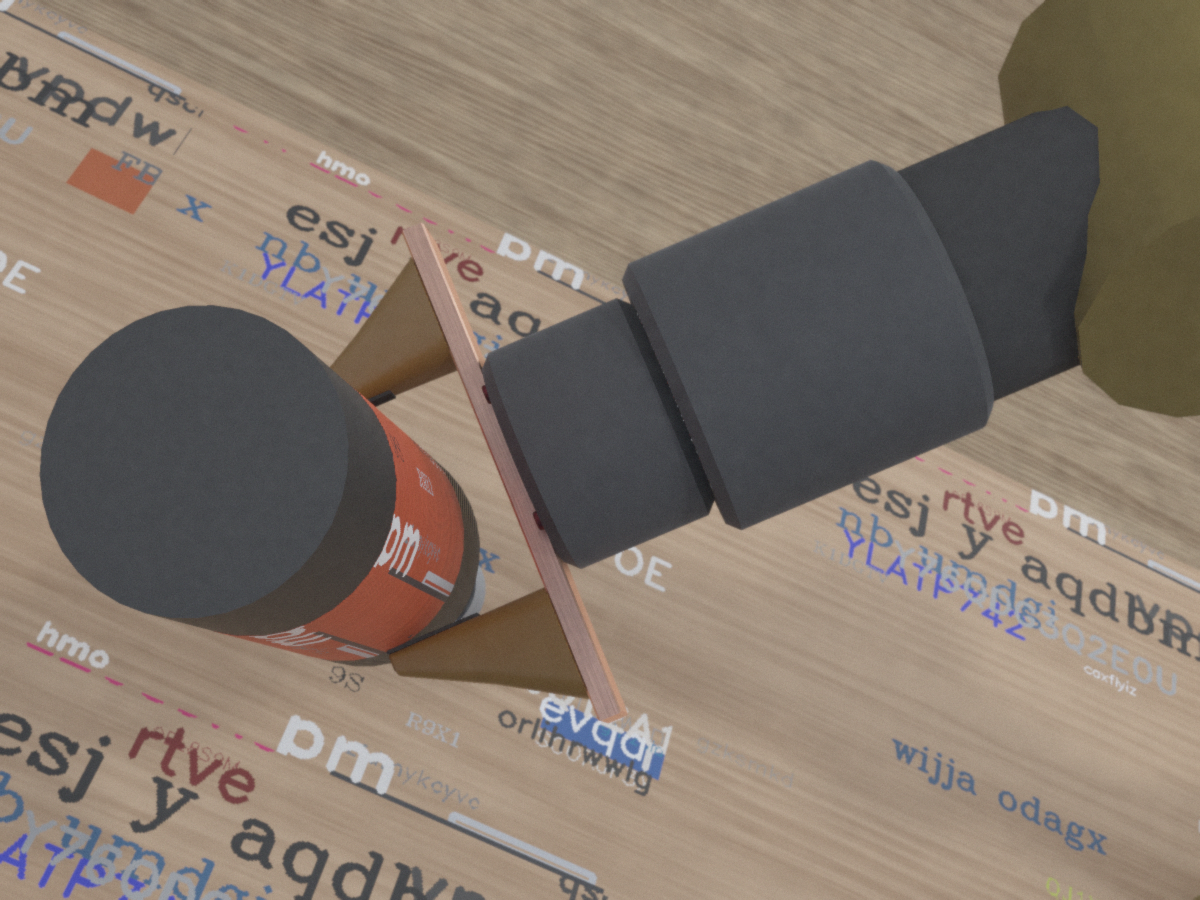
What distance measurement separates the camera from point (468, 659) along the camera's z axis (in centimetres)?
43.3

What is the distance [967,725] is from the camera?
84.2 cm

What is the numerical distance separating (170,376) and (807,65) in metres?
2.39

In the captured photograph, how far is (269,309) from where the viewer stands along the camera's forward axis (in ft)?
2.72

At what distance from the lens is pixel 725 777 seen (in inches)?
30.35

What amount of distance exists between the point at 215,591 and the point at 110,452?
0.03 meters

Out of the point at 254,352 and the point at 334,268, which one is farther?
the point at 334,268

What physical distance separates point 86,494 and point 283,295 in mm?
510

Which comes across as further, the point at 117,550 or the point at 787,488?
the point at 787,488

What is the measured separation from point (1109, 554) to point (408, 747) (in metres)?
0.42

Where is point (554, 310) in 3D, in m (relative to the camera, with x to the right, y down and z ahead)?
(-0.023, -0.071, 0.901)

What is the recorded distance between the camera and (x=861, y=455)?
0.42m

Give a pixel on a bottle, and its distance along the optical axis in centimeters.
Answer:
[253,492], 33.3 centimeters

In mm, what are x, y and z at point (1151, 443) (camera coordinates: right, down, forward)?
(747, -9, 2414)

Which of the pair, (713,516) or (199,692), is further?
(713,516)

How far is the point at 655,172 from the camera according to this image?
2351 millimetres

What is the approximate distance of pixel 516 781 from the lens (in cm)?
73.0

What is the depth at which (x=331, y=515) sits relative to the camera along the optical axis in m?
0.33
